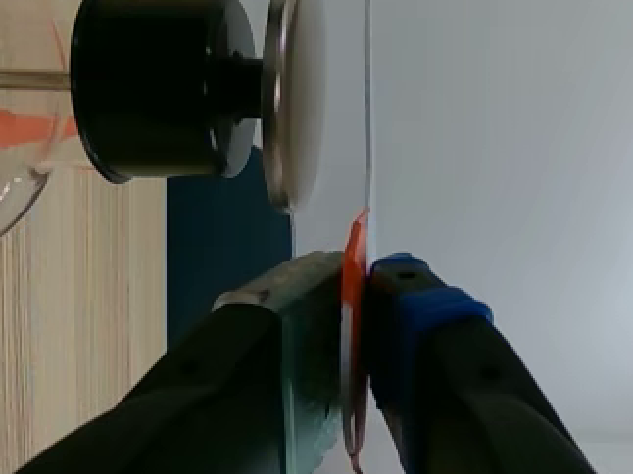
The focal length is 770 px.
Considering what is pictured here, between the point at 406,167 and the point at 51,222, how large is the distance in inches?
45.83

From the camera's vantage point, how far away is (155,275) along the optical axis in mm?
548

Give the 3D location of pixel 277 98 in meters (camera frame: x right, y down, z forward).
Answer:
(-0.006, -0.024, 0.138)

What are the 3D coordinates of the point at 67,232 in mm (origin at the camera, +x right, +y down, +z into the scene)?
(-125, -2, 415)

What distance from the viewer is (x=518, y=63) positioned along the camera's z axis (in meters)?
1.258

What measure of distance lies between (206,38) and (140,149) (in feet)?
0.077

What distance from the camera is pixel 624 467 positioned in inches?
100.21

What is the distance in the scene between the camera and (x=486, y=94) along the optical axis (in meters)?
1.328

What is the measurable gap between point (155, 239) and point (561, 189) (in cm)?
114.3

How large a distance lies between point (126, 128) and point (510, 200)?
1.485m

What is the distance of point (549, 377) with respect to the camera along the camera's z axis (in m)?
2.205

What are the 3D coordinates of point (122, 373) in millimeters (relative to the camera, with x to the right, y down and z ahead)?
(-117, 83, 488)

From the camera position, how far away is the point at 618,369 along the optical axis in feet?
6.967

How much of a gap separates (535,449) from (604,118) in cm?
138.1

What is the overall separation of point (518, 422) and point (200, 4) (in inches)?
4.01

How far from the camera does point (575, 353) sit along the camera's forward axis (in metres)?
2.069

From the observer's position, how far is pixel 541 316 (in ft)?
6.305

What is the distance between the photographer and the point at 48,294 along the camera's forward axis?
395 mm
